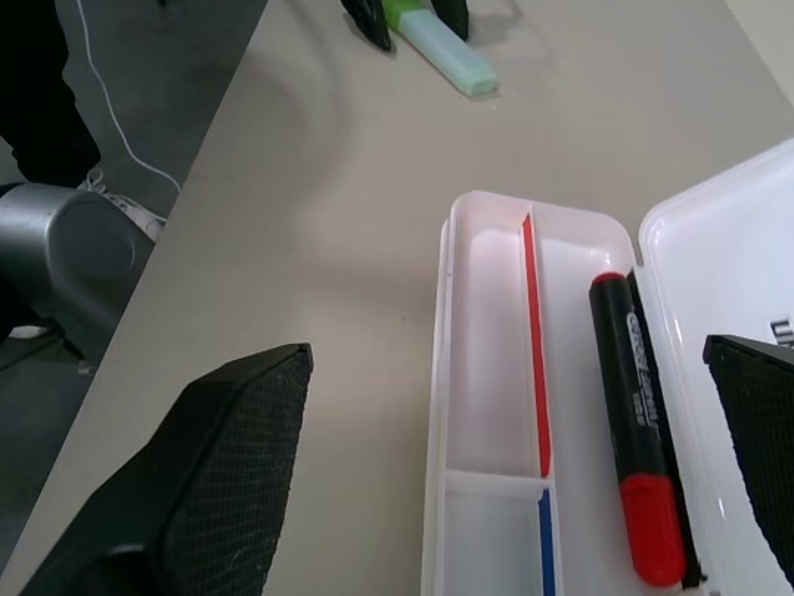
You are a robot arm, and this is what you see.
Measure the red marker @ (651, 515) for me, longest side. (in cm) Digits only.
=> 12.9
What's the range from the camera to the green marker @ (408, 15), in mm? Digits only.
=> 373
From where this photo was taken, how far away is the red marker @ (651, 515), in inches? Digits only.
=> 8.1
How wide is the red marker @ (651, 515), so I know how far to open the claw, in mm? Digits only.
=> 18
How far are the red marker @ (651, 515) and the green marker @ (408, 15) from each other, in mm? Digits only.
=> 328
